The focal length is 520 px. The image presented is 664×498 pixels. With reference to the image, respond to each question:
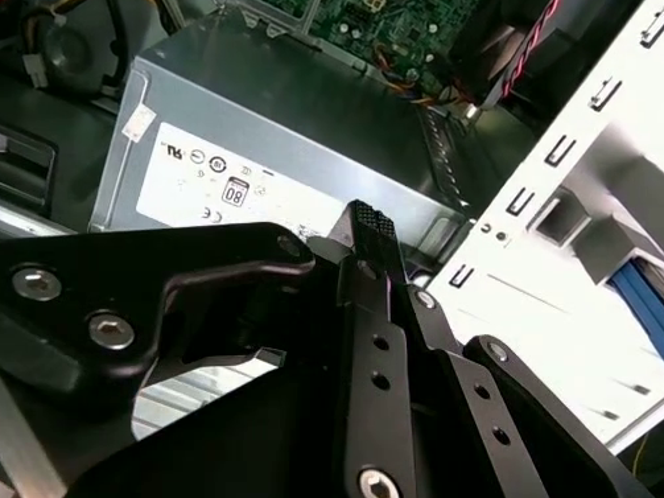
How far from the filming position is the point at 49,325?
0.221 ft

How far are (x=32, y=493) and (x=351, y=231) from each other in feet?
0.323

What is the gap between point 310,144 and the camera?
20.0 centimetres

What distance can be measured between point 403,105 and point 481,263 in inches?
5.40

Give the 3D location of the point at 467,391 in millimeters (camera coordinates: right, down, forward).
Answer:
(24, 25, 91)

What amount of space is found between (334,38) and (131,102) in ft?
0.502

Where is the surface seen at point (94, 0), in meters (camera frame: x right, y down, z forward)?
(-0.143, -0.149, 0.316)

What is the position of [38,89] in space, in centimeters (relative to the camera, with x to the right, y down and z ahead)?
(-18.6, -10.2, 33.2)

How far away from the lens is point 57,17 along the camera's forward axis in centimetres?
26.9

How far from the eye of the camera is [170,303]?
0.088m

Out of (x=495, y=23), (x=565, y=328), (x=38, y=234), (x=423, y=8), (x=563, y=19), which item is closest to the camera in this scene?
(x=563, y=19)

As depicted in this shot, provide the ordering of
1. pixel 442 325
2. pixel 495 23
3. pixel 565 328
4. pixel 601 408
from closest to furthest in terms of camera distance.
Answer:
pixel 442 325
pixel 495 23
pixel 565 328
pixel 601 408

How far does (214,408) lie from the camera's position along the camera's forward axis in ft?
0.246

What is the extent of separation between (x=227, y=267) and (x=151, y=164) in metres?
0.127

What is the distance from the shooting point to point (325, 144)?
202 millimetres

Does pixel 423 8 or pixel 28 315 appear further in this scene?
pixel 423 8

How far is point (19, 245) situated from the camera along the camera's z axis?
7.8 cm

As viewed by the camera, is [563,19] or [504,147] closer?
[563,19]

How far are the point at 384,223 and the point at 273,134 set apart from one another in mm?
67

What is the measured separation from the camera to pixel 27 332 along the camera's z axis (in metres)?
0.066

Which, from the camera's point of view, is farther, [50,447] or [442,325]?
[442,325]

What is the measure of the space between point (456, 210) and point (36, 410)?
6.78 inches

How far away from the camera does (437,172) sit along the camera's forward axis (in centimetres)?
23.8
